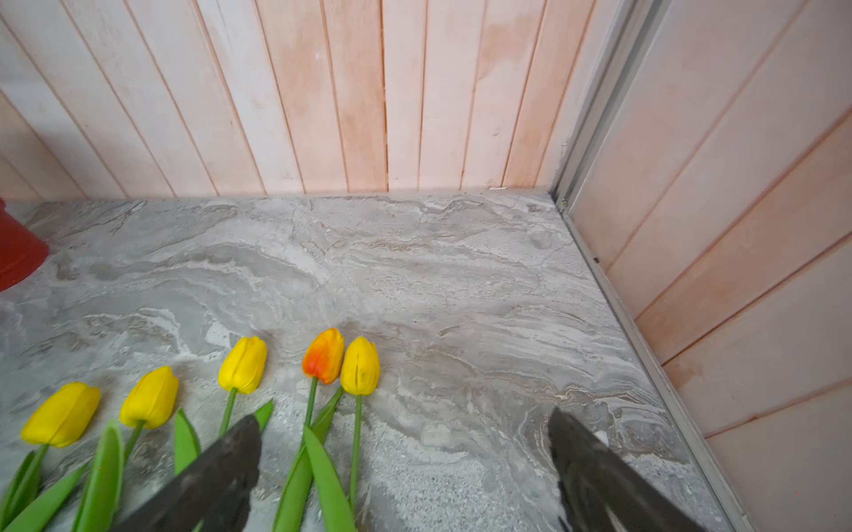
1. I need to center on the yellow tulip located at (359, 375). Shift left or right?
Left
2. left or right of the gripper, the yellow flower located at (149, 403)?
Left
3. fingertips to the yellow tulip located at (359, 375), forward component along the tool axis only?
121 mm
4. Determine the axial distance between the fingertips and the yellow flower located at (149, 403).
103 mm
